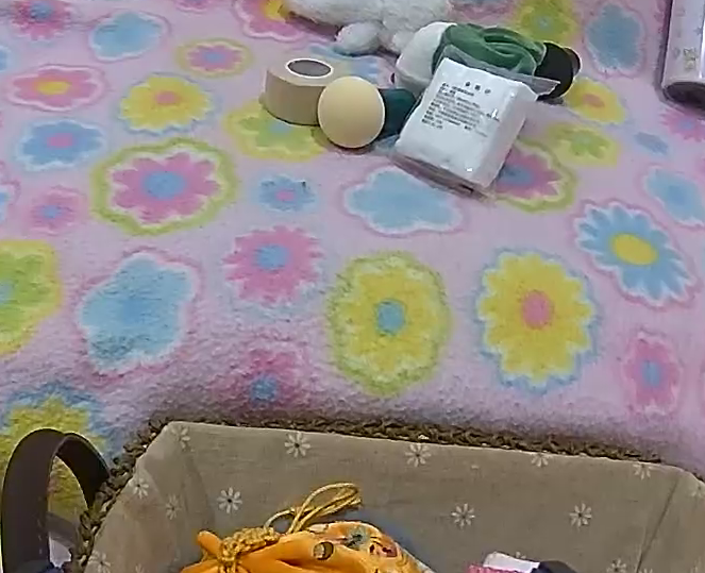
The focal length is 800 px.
nearer the camera, the green cloth at <491, 47> or the spot at pixel <644, 420> - the spot at pixel <644, 420>
measured depth of the white packet at <465, 121> - 385 mm
the flowered blanket at <188, 249> camera range - 329 mm
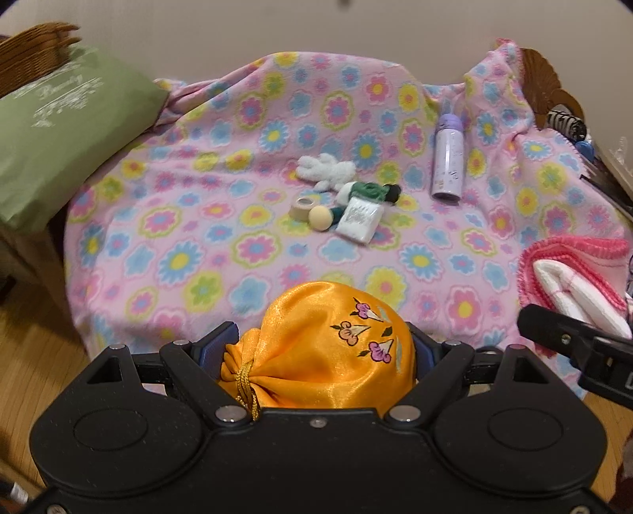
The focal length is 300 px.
nearer the camera, the white plush toy at <326, 170> or the white packet at <359, 220> - the white packet
measured depth of the tape roll at <302, 207> - 451 mm
the lilac bottle at <448, 158> camera range - 532 mm
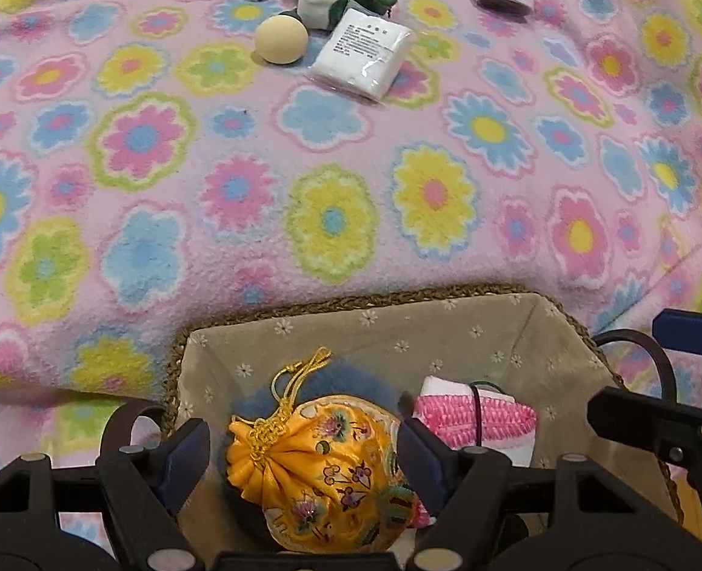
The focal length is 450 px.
nearer the camera, the basket at <424, 327> or the spot at pixel <288, 566> - the spot at pixel <288, 566>
measured depth of the yellow pouch at <333, 479> - 176 mm
the spot at pixel <580, 213> camera range - 283 mm
